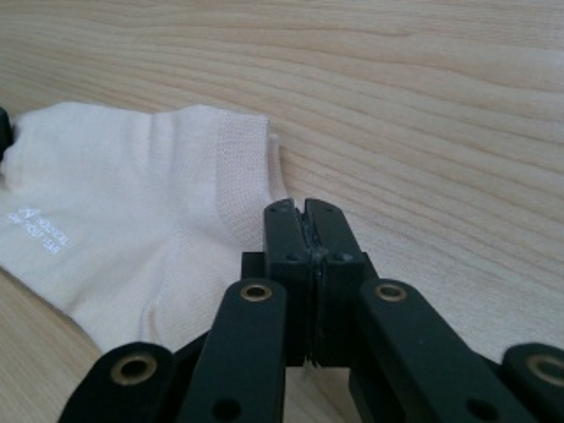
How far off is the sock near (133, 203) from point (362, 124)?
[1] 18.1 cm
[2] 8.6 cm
[2] 8.6 cm

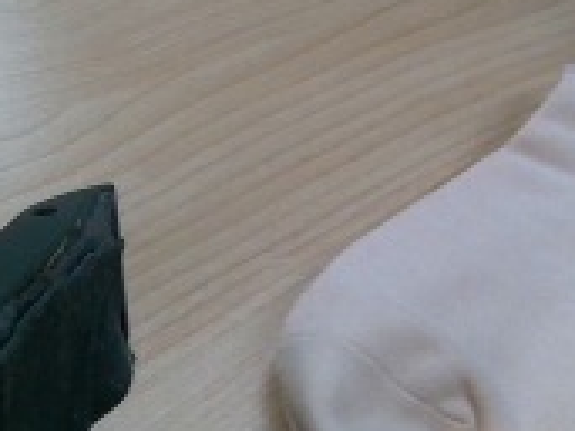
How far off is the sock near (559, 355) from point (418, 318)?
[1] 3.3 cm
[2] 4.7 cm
[1] 3.3 cm

